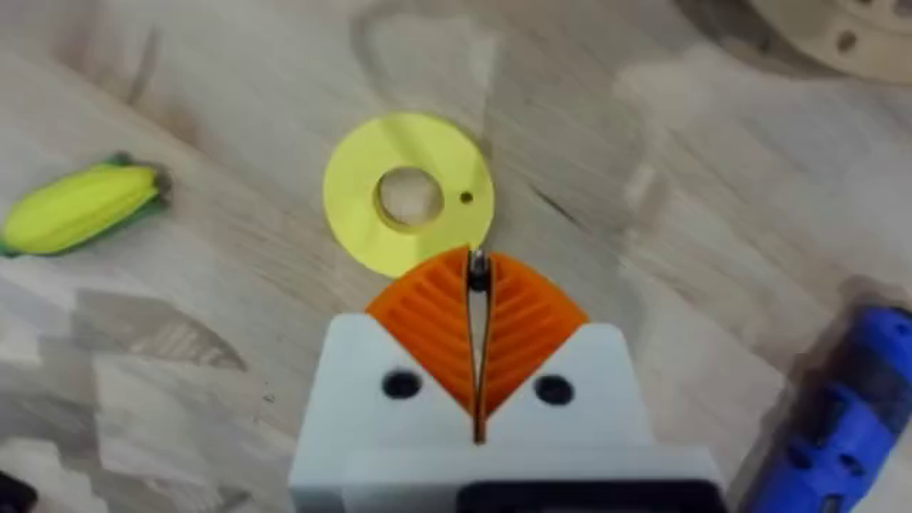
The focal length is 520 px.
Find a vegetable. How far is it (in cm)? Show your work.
Location: (80, 207)
Opposite edges: (67, 176), (95, 238)
Apparent span = √((95 - 67)² + (238 - 176)²) = 68 px
Real span ≈ 3.5 cm
Distance from the camera = focal length × real span / apparent span = 520 × 3.5 / 68 = 26.8 cm
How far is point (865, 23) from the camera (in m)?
0.20
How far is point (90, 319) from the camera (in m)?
0.33
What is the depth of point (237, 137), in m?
0.29
